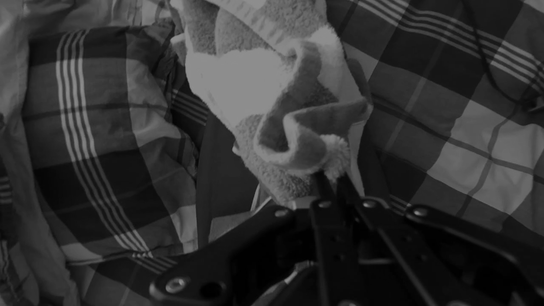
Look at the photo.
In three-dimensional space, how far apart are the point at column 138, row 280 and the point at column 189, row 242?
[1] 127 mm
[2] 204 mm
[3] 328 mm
1
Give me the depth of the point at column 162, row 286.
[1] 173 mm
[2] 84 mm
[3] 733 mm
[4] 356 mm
2
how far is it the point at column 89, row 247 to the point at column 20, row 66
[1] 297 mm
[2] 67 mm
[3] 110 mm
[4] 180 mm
1
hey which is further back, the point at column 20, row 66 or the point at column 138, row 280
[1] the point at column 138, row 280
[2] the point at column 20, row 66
1
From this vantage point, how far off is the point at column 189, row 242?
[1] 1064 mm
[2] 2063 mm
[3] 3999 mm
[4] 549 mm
4
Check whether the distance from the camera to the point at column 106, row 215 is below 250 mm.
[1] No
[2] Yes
1
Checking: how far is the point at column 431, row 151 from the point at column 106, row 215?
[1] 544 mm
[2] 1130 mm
1
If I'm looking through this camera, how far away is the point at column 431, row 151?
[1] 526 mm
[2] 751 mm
1
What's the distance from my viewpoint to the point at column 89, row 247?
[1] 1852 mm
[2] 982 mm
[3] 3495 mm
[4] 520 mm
4
